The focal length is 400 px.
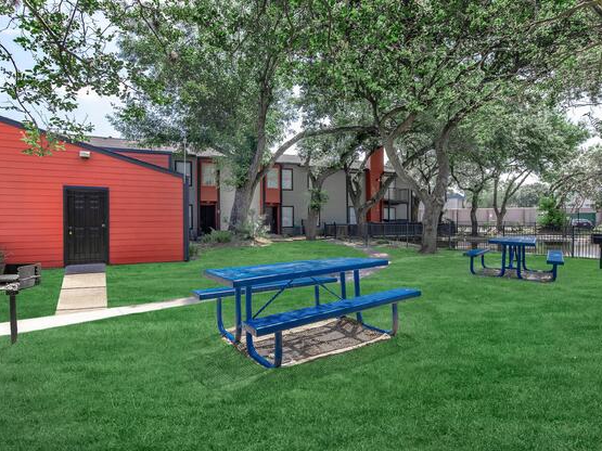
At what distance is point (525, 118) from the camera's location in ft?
65.7

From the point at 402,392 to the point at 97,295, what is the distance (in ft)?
23.4

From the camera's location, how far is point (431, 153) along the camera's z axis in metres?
31.3

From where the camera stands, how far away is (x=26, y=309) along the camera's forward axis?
23.4 feet

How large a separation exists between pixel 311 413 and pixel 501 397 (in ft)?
5.41

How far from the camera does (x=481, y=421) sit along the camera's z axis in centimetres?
298

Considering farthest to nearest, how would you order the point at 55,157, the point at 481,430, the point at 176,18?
the point at 55,157, the point at 176,18, the point at 481,430

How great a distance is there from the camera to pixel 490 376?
149 inches

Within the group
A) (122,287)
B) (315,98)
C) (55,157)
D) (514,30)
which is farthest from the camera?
(315,98)

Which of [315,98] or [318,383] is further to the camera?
[315,98]

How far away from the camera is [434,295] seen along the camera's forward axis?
7.81 metres

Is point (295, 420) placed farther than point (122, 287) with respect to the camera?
No

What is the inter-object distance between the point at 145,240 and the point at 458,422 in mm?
13169

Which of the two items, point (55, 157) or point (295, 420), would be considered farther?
point (55, 157)

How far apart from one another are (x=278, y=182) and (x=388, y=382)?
27971 mm

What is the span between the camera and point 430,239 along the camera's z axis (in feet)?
57.6

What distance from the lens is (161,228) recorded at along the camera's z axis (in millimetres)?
14534

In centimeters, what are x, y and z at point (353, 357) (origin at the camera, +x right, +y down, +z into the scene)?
(59, 149, 446)

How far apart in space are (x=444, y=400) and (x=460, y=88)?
1004 centimetres

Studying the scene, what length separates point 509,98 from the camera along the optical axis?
32.7ft

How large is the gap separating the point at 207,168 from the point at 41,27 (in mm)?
22920

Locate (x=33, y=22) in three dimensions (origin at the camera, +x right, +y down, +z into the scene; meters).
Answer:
(-3.41, -2.59, 5.21)

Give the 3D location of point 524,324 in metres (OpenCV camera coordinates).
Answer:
(3.20, 1.42, 5.57)
